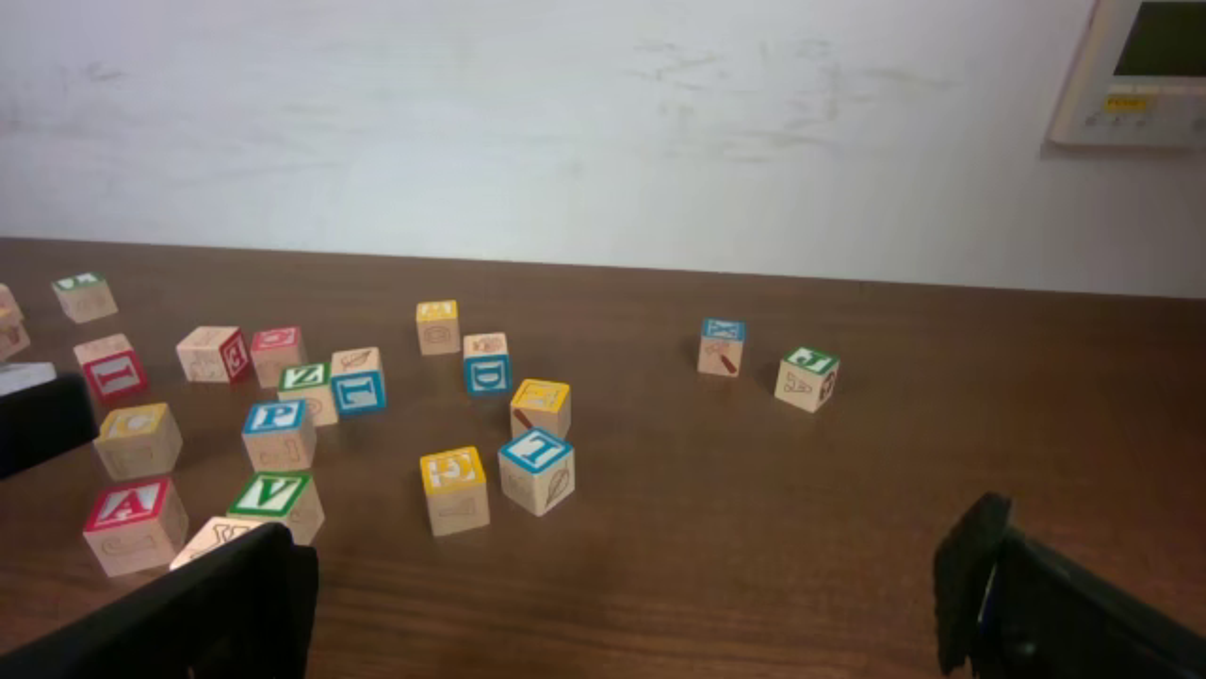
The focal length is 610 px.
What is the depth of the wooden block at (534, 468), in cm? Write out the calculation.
Physical size ≈ 4.6 cm
Edges: (503, 447), (570, 492)
Apparent size = √((570 − 503)² + (492 − 447)²) = 81 px
Depth = focal length × physical size / apparent size = 610 × 4.6 / 81 = 34.6 cm
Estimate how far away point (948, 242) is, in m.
0.591
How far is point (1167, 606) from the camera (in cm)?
29.4
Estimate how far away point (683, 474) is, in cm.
36.8
